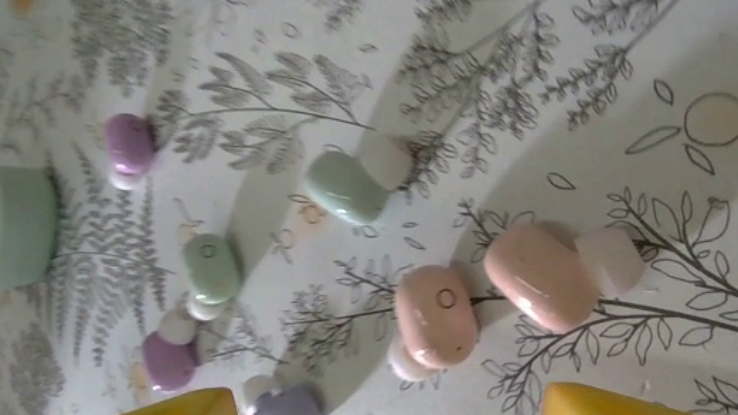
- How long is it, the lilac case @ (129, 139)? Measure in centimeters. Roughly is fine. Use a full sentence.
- In the real world, the longest dimension of the lilac case @ (129, 139) is about 2 cm.
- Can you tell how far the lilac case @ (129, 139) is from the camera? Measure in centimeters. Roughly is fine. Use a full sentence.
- In this image, the depth of the lilac case @ (129, 139) is roughly 19 cm.
